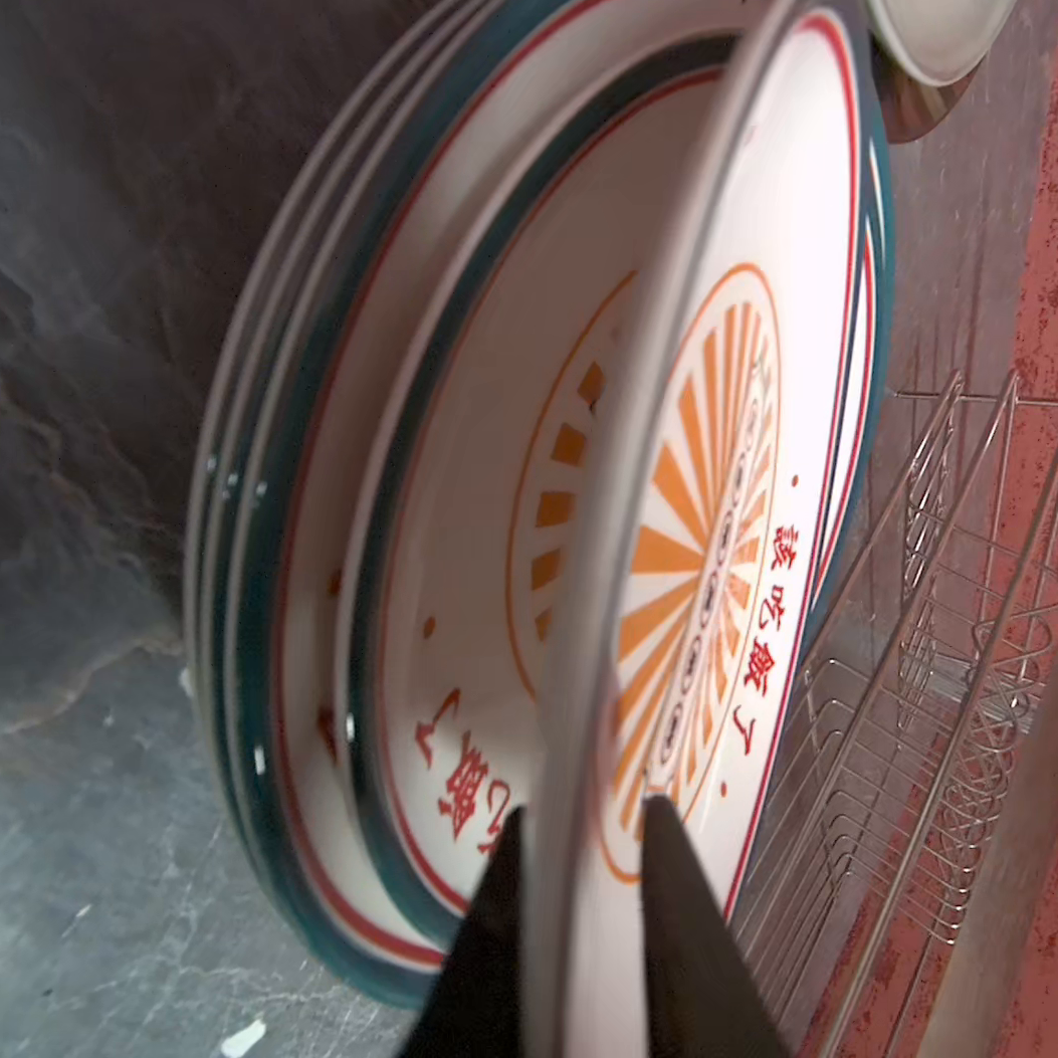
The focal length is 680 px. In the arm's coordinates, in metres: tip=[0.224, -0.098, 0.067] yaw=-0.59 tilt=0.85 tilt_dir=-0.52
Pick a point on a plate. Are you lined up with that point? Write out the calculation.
Plate: at (676, 633)
Spot straight below the gripper: (471, 749)
Offset right in the picture ≈ 0.047 m
Offset up in the picture ≈ -0.002 m
Picture right, in the arm's axes = (cos(yaw), sin(yaw)) = (cos(-0.59), sin(-0.59)) = (0.831, -0.556)
Picture up, in the arm's axes = (-sin(yaw), cos(yaw)) = (0.556, 0.831)
Move = offset right * picture right + offset up * picture up = 0.047 * (0.831, -0.556) + (-0.002) * (0.556, 0.831) = (0.038, -0.028) m
New position = tip + move = (0.224, -0.098) + (0.038, -0.028) = (0.262, -0.126) m
Length of the move = sqrt(0.038^2 + (-0.028)^2) = 0.047 m
Lined up (within 0.02 m)? 0.047 >= 0.02, so no
